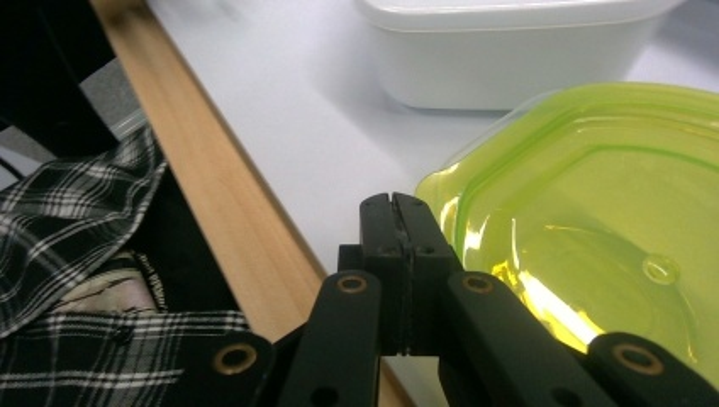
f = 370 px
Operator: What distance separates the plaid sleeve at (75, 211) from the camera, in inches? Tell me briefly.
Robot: Depth: 10.7 inches.
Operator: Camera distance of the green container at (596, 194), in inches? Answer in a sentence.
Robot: Its depth is about 6.1 inches.
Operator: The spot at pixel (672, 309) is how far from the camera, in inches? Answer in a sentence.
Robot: The camera is 4.8 inches from the spot at pixel (672, 309).
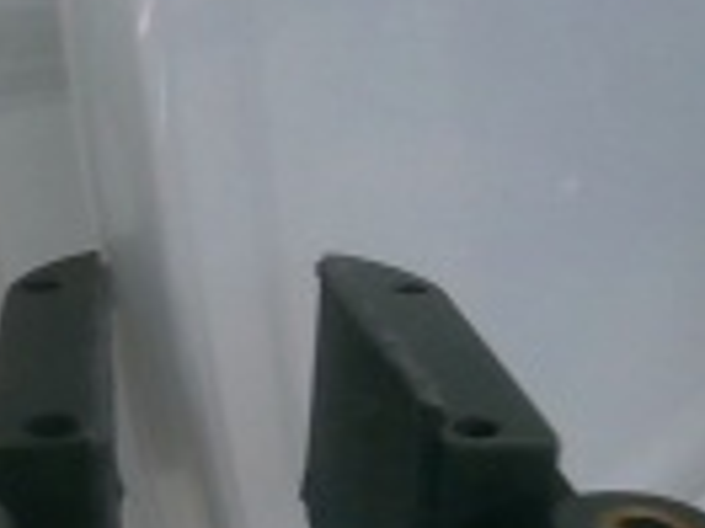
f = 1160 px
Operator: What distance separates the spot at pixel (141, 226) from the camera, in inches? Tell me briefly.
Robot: Depth: 4.6 inches.
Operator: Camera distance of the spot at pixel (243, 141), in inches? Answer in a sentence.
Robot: Its depth is about 4.8 inches.
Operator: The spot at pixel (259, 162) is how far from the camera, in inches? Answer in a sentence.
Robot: The camera is 4.9 inches from the spot at pixel (259, 162).
